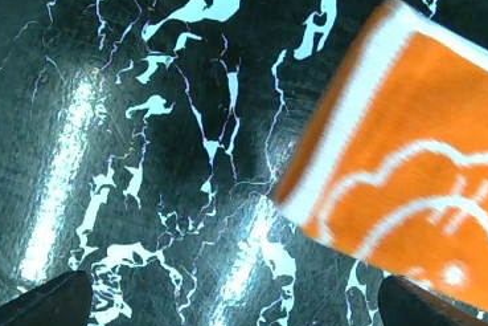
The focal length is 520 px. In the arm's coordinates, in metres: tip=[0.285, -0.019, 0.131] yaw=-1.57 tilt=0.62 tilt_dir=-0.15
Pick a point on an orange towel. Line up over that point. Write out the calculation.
Orange towel: pixel (448, 168)
Spot straight below the gripper: (211, 198)
Error right in the image ≈ 0.121 m
Error up in the image ≈ 0.018 m
Image right, in the arm's axes = (cos(yaw), sin(yaw)) = (cos(-1.57), sin(-1.57)) = (0.001, -1.000)
Image up, in the arm's axes = (-sin(yaw), cos(yaw)) = (1.000, 0.001)
Move = error right * image right + error up * image up = 0.121 * (0.001, -1.000) + 0.018 * (1.000, 0.001) = (0.018, -0.121) m
Target = tip + move = (0.285, -0.019) + (0.018, -0.121) = (0.303, -0.140) m
Length of the move = sqrt(0.018^2 + (-0.121)^2) = 0.122 m
Lined up already (within 0.02 m)? 0.122 >= 0.02, so no
